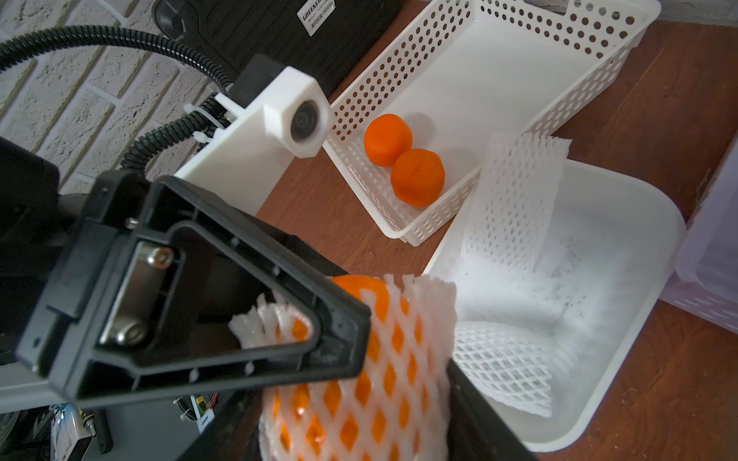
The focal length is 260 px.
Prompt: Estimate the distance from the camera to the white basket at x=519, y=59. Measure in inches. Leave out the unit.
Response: 14.7

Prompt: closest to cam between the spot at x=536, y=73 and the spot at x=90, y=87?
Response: spot at x=536, y=73

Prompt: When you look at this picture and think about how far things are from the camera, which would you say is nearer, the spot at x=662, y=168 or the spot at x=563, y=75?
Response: spot at x=662, y=168

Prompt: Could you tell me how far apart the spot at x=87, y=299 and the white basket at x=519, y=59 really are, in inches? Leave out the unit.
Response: 19.7

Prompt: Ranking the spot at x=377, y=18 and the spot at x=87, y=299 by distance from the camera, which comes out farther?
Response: spot at x=377, y=18

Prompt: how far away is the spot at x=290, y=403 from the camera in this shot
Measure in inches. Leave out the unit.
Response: 2.7

